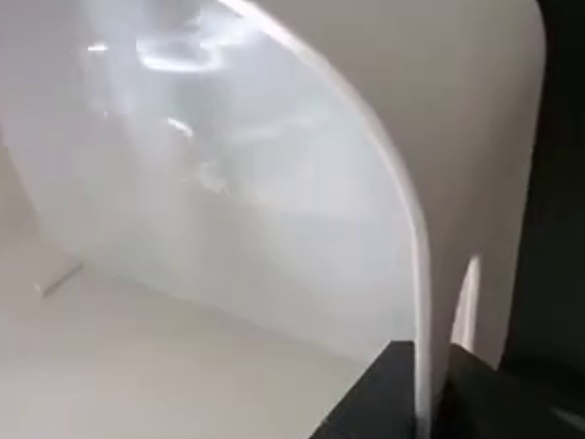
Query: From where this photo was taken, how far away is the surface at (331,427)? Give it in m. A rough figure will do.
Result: Roughly 0.07 m from the viewpoint.
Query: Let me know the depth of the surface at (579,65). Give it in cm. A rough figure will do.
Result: Maybe 20 cm.
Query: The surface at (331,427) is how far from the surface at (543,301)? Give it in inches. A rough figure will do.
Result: I get 8 in.
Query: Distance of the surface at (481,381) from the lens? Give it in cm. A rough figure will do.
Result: Maybe 8 cm.
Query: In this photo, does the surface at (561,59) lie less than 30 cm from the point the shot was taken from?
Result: yes
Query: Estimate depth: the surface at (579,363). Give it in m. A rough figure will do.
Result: Looks like 0.25 m.
